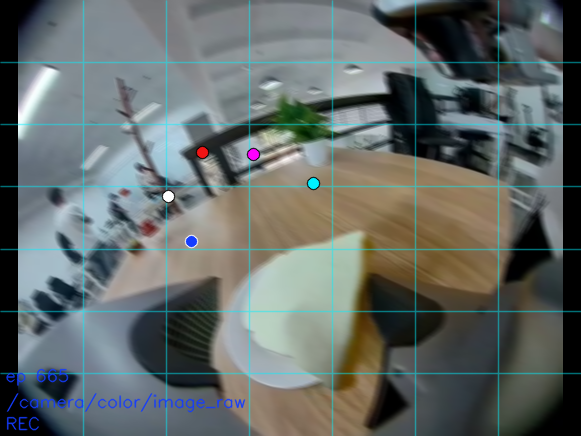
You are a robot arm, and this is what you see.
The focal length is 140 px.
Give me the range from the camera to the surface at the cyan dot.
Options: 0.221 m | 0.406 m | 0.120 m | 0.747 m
0.406 m

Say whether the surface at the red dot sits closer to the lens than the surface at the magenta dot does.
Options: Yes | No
Yes

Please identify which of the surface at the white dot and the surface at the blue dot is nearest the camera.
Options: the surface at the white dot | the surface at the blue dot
the surface at the blue dot

